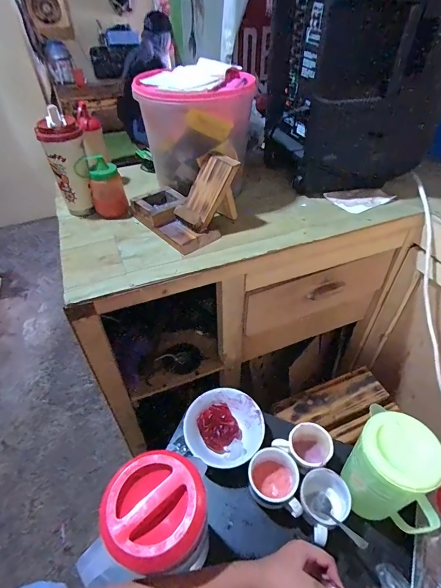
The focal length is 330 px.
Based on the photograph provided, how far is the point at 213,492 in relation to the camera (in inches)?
24.34

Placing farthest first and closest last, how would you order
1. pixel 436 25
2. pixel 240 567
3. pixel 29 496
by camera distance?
pixel 29 496 → pixel 436 25 → pixel 240 567

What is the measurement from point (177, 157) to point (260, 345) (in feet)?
1.703

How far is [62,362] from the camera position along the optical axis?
5.697 ft

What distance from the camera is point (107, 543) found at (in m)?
0.384

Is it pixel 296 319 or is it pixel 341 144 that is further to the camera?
pixel 296 319

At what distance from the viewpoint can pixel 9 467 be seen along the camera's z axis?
1390 millimetres

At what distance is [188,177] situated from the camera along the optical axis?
2.661 ft

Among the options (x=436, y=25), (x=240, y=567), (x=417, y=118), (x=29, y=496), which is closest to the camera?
(x=240, y=567)

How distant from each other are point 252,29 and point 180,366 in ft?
3.415

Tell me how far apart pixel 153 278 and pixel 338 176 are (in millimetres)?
533

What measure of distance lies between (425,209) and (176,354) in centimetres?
68.0

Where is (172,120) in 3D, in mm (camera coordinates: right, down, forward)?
(-103, -374, 720)

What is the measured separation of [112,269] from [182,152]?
335 millimetres

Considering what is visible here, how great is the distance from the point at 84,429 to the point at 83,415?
7.6cm

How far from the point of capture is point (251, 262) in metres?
0.663

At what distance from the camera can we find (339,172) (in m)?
0.817

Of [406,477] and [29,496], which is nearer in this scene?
[406,477]

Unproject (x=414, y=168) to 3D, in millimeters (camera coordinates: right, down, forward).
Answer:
(470, -304, 807)

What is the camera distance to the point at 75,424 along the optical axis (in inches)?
59.27

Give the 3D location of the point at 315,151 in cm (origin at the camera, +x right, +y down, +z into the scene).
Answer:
(22.3, -33.6, 78.5)

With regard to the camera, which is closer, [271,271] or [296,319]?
[271,271]

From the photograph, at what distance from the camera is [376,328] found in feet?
3.292
